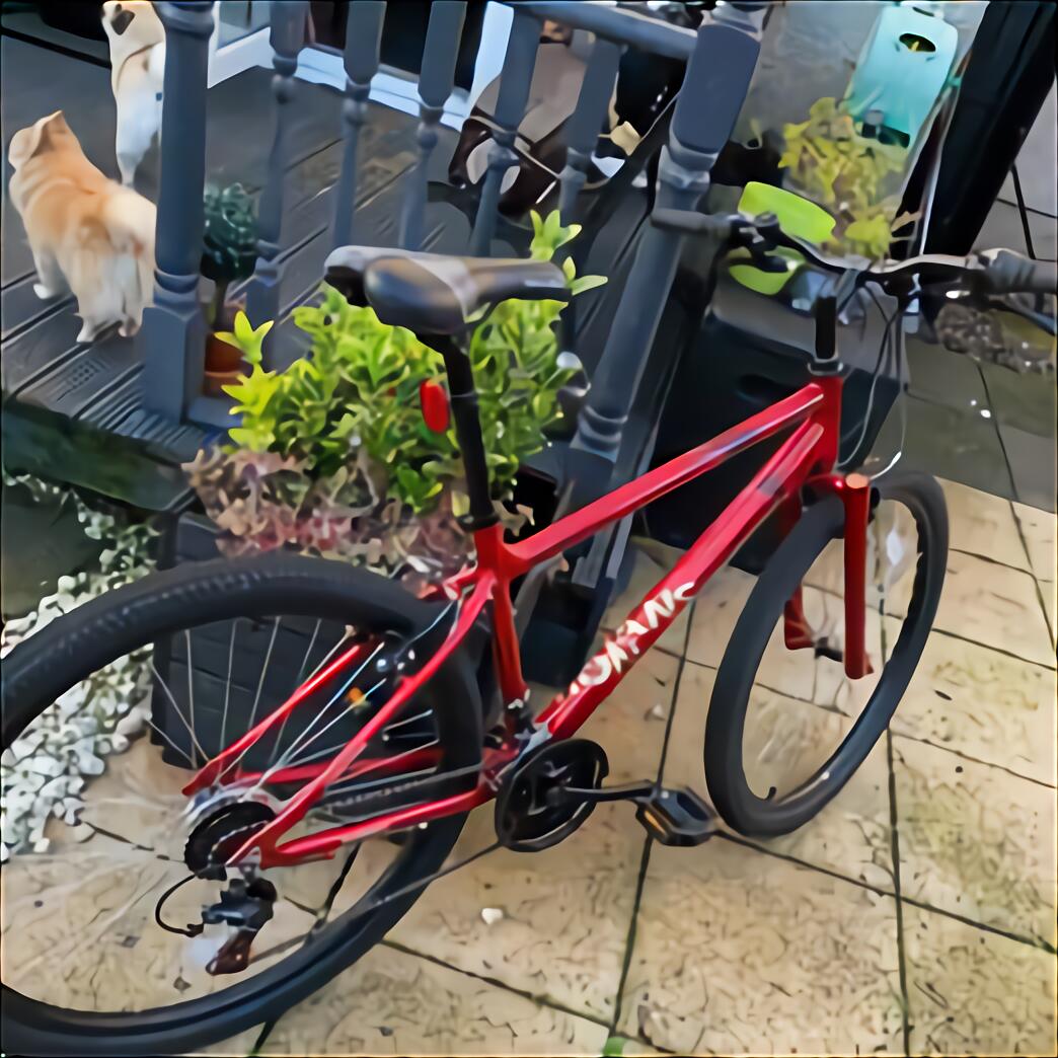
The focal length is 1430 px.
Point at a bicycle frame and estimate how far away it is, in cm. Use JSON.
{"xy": [612, 655], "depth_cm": 213.1}
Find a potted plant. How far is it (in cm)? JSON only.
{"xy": [369, 447], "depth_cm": 208.3}
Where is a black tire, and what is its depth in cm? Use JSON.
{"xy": [755, 645], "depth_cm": 221.7}
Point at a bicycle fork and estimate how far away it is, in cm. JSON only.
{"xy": [852, 580], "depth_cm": 229.4}
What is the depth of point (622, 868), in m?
2.38
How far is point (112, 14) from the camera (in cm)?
188.2
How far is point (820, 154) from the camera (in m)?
2.27
